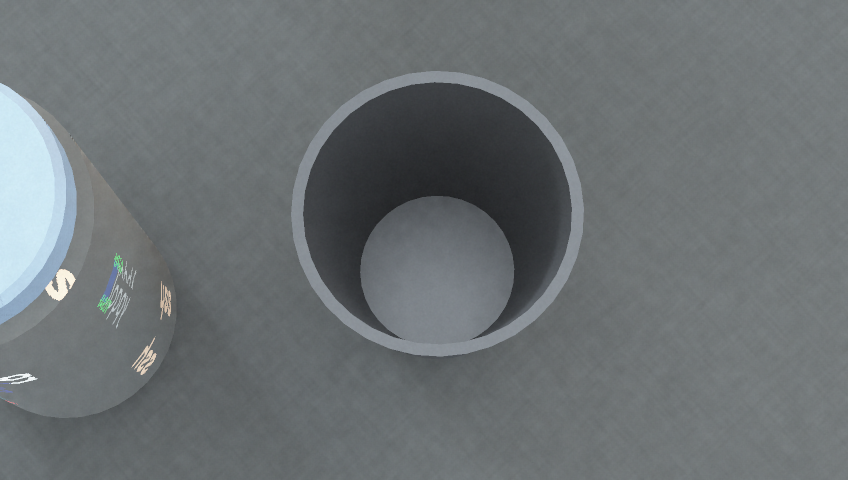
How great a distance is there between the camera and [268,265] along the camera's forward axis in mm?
519

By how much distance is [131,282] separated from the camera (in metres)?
0.44

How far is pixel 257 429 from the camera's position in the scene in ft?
1.67

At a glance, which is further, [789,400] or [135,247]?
[789,400]

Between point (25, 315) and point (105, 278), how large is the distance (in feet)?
0.10

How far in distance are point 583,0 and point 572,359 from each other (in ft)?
0.36

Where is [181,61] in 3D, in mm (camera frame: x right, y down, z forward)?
(-74, -54, 532)

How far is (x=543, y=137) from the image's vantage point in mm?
443

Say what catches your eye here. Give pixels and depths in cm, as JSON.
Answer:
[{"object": "cup", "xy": [437, 213], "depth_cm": 51.8}]

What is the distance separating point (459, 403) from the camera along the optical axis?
0.51 meters

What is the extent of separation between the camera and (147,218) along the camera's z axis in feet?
1.71

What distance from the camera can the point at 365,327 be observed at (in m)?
0.43

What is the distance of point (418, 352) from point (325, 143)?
0.191ft

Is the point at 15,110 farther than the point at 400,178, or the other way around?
the point at 400,178

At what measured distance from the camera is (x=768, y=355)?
51.2 cm

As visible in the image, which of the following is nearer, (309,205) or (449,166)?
(309,205)

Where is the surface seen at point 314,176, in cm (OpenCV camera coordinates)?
(-2.8, -1.6, 44.5)

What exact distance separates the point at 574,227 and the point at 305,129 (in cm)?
12.1
